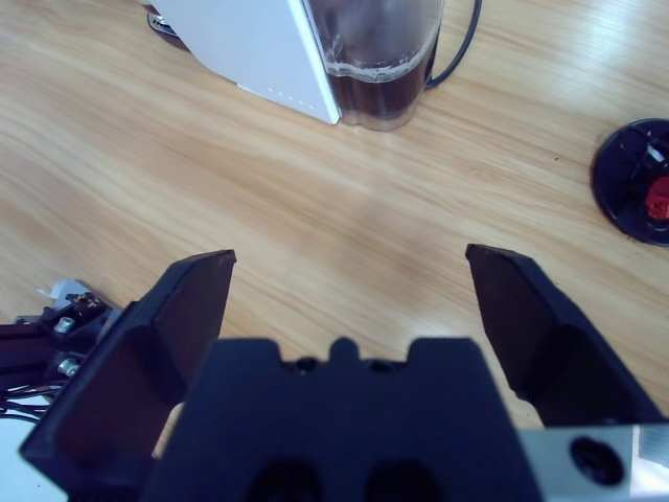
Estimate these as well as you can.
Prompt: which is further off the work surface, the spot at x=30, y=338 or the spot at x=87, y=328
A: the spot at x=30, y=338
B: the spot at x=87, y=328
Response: A: the spot at x=30, y=338

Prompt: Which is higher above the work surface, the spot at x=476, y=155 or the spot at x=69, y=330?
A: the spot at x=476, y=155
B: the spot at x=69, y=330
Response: B: the spot at x=69, y=330

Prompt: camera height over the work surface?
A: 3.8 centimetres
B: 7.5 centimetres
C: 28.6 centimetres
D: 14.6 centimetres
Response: C: 28.6 centimetres

